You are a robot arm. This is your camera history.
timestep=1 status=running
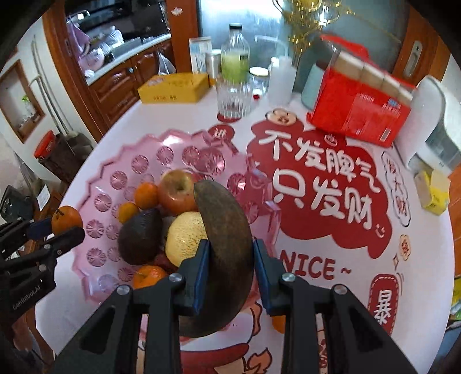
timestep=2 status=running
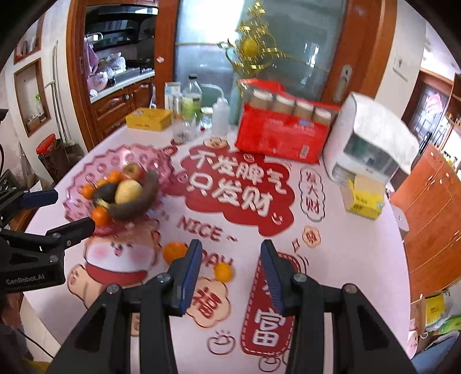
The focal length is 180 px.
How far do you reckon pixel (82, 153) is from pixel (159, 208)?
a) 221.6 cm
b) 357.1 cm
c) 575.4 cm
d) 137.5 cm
d) 137.5 cm

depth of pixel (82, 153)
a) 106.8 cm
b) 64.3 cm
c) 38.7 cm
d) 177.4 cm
a) 106.8 cm

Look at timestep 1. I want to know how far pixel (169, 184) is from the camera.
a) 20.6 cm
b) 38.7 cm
a) 20.6 cm

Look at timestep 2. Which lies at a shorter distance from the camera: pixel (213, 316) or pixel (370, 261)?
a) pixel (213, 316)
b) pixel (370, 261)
a) pixel (213, 316)

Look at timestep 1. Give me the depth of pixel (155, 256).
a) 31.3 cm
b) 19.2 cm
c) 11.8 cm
b) 19.2 cm

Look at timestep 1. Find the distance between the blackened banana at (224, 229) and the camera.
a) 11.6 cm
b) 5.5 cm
a) 11.6 cm

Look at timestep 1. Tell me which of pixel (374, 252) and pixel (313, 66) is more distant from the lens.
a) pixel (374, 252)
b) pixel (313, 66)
b) pixel (313, 66)

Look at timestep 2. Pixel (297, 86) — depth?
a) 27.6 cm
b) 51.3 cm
b) 51.3 cm

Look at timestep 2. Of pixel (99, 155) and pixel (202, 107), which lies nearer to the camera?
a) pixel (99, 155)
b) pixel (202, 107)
a) pixel (99, 155)

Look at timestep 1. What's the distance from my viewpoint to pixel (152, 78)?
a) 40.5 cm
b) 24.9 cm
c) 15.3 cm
a) 40.5 cm

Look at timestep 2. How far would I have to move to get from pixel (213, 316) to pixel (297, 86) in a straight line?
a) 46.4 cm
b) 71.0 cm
b) 71.0 cm

